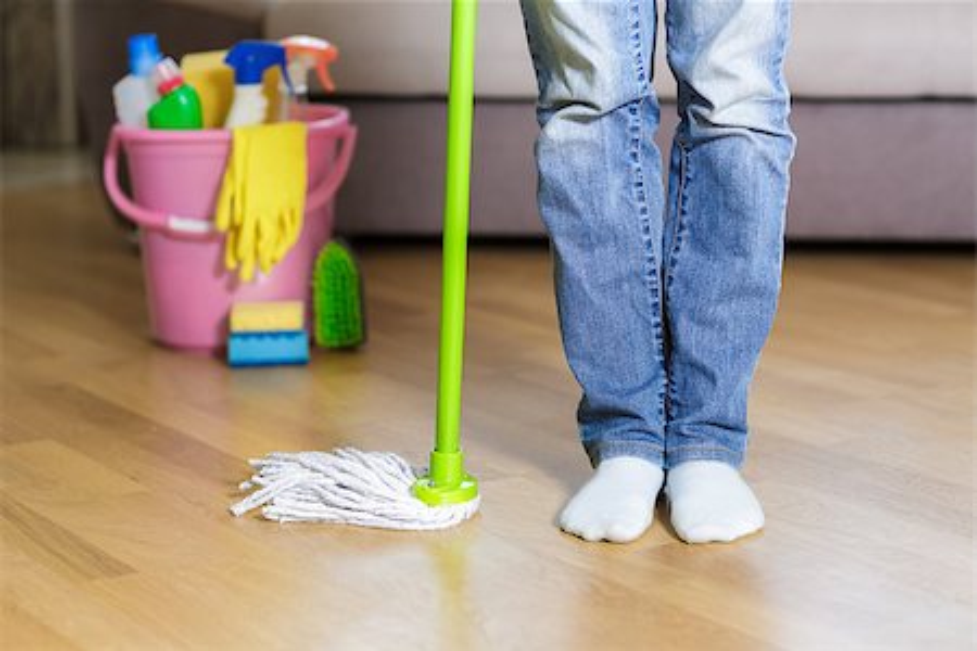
Q1. Which is the longer object end to end, the green scrub brush seen at (337, 298) or the yellow sponge seen at (268, 317)?
A1. the green scrub brush

Q2. Judging by the image, how wide do you think the white sock seen at (615, 502) is?
A2. 0.08m

Q3. Compared to 0.05m, is the green scrub brush seen at (337, 298) wider?
A3. yes

